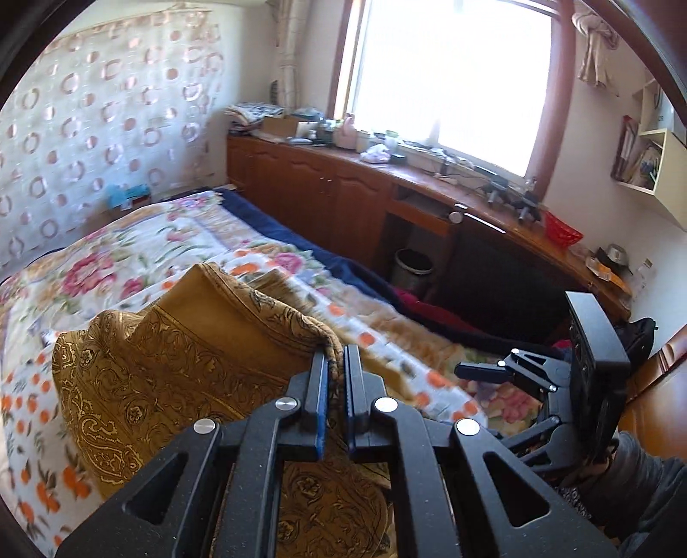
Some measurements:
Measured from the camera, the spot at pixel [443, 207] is 45.4 inches away.
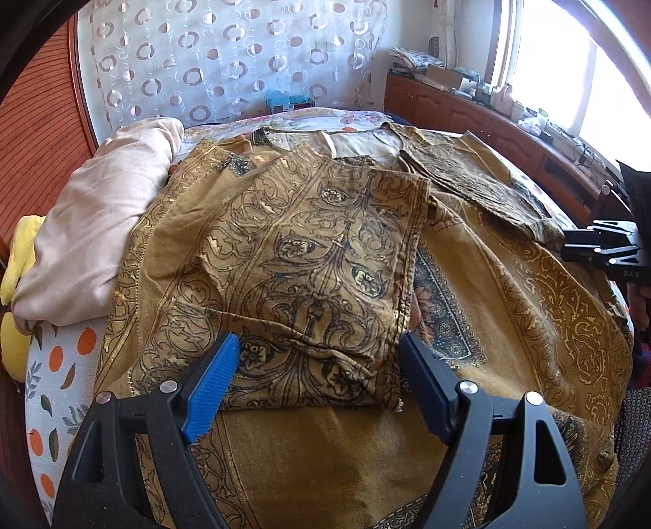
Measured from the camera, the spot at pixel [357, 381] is 3.9 inches away.
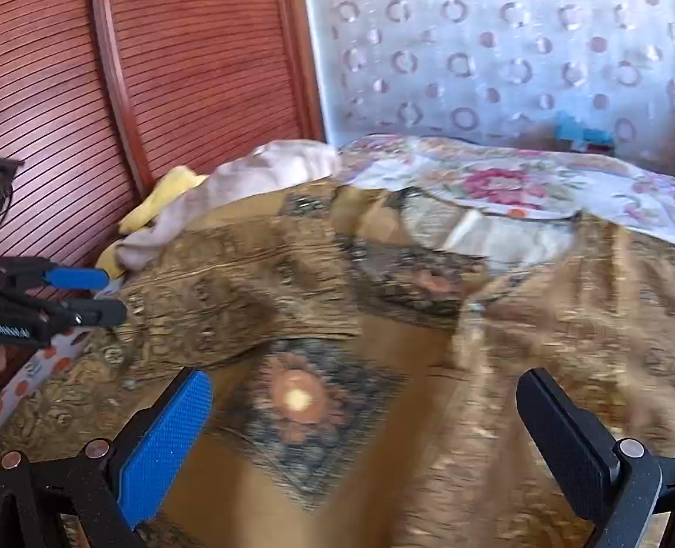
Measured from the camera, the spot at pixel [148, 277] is 12.2 inches away.
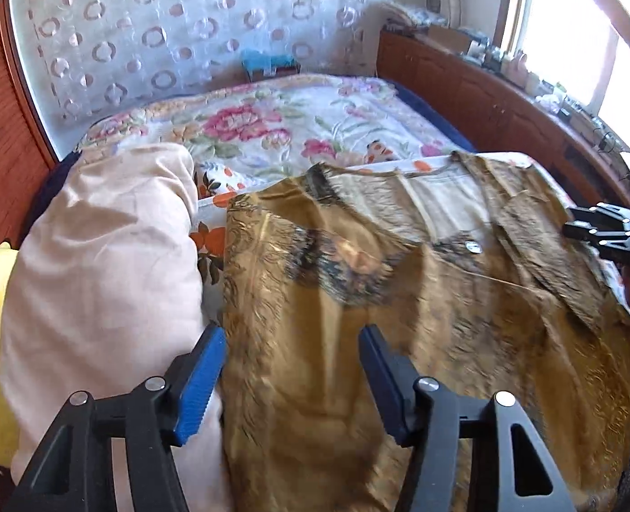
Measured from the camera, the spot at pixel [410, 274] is 6.1 inches away.
